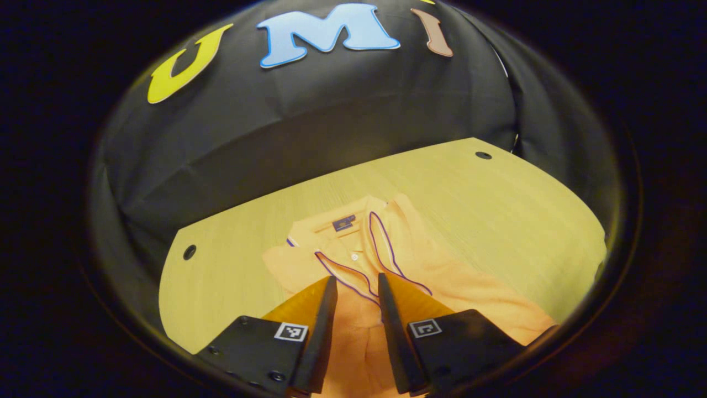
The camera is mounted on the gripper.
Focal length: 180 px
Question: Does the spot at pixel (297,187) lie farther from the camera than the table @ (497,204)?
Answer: yes

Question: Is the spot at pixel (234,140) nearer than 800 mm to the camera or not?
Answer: yes

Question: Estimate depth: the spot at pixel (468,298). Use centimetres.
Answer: 13.7

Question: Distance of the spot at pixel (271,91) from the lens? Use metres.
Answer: 0.314

